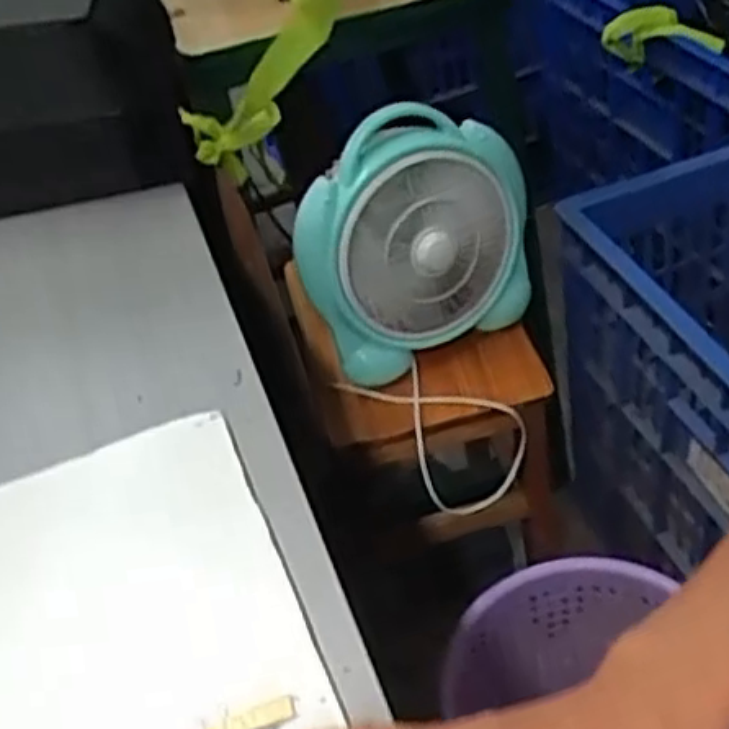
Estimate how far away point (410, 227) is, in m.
0.881
